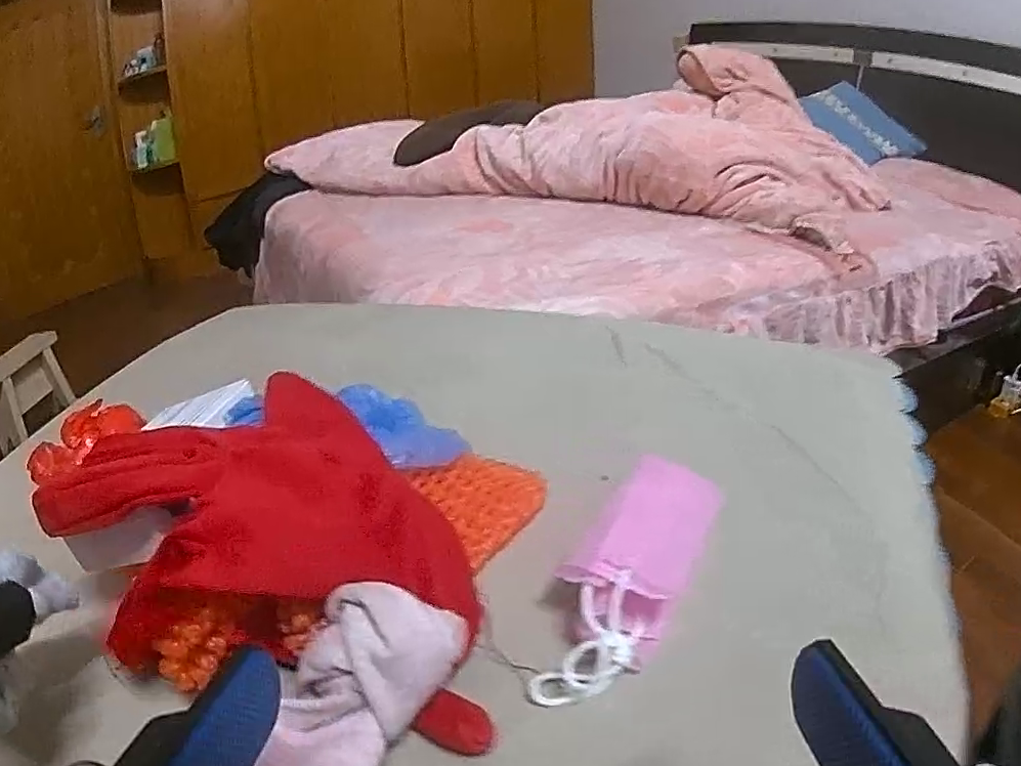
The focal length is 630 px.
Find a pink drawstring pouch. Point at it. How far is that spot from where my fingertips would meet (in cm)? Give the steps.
Where the fingertips would meet: pixel (542, 650), depth ≈ 12.9 cm
Pink drawstring pouch: pixel (639, 551), depth ≈ 21.2 cm
Forward = object depth - fingertip depth = 21.2 - 12.9 = 8.3 cm
Right of the fingertips ≈ 3.4 cm
Down from the fingertips ≈ -1.1 cm
Total distance = √(forward² + right² + down²) = √(8.3² + 3.4² + (-1.1)²) = 9.0 cm
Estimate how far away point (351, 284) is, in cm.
79.9
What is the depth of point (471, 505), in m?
0.255
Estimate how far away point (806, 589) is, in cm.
22.4
